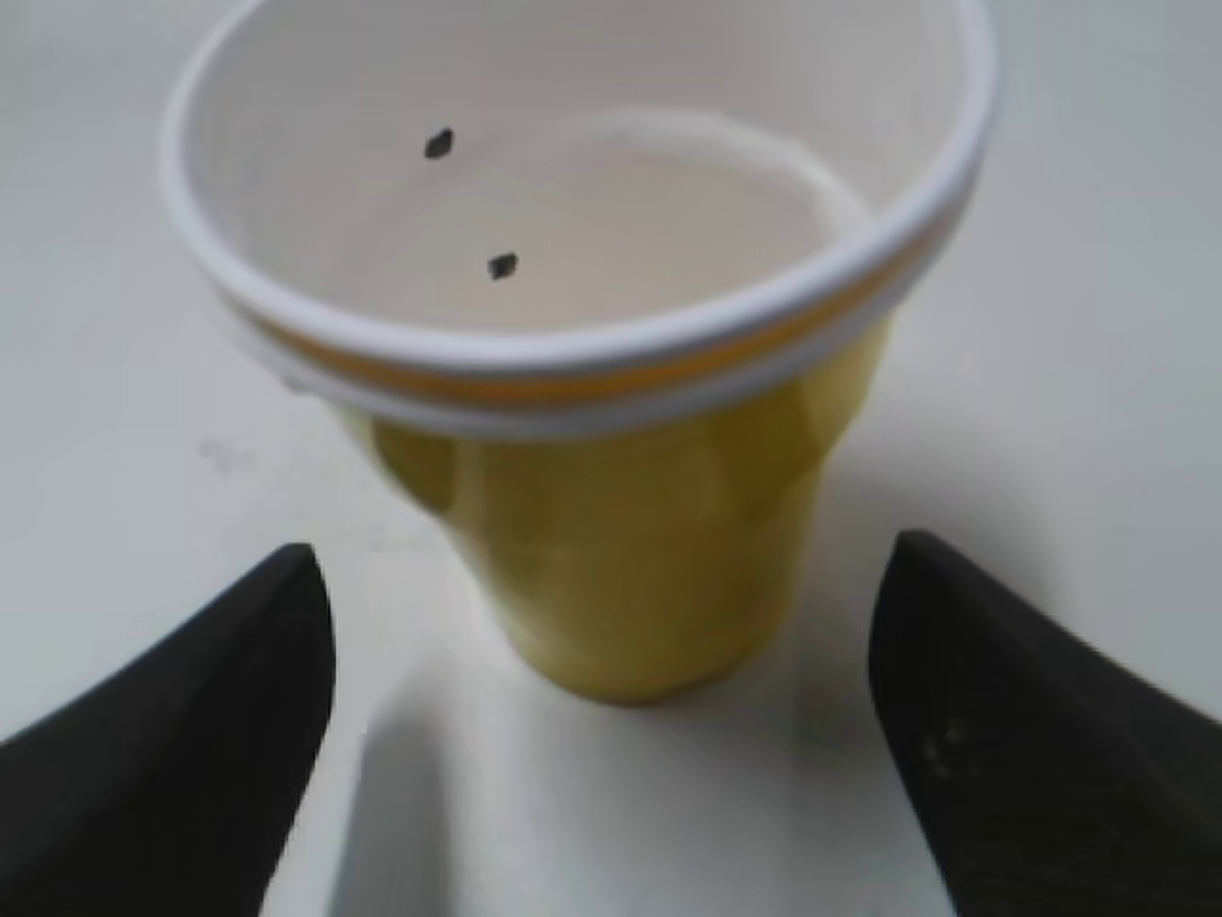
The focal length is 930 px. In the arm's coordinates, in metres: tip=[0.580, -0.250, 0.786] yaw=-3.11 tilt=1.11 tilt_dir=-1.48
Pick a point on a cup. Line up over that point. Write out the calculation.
Cup: pixel (611, 518)
Spot straight below the gripper: (614, 656)
Error right in the image ≈ 0.005 m
Error up in the image ≈ -0.012 m (measured parallel to the ground, though from here the point appears above the landing spot)
Image right, in the arm's axes = (cos(yaw), sin(yaw)) = (cos(-3.11), sin(-3.11)) = (-1.000, -0.032)
Image up, in the arm's axes = (-sin(yaw), cos(yaw)) = (0.032, -1.000)
Move = error right * image right + error up * image up = 0.005 * (-1.000, -0.032) + (-0.012) * (0.032, -1.000) = (-0.005, 0.012) m
New position = tip + move = (0.580, -0.250) + (-0.005, 0.012) = (0.575, -0.238) m
Length of the move = sqrt((-0.005)^2 + 0.012^2) = 0.013 m
Lined up before the move (within 0.02 m)? 0.013 < 0.02, so yes
